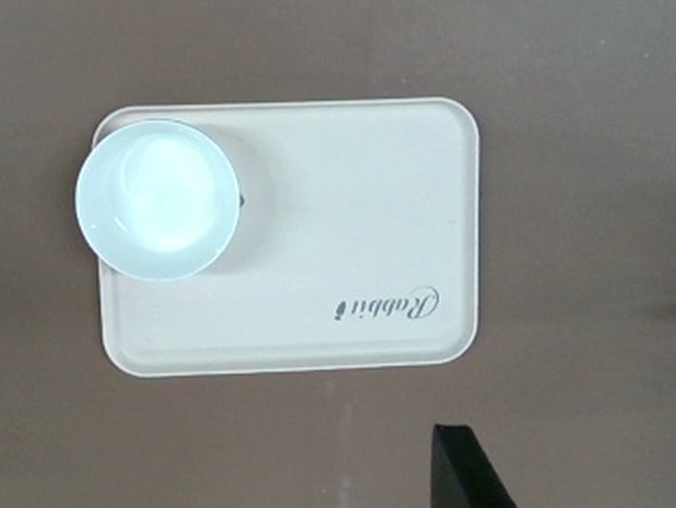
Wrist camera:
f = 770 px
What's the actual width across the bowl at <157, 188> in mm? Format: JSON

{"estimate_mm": 120}

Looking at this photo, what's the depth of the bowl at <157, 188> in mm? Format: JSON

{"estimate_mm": 593}

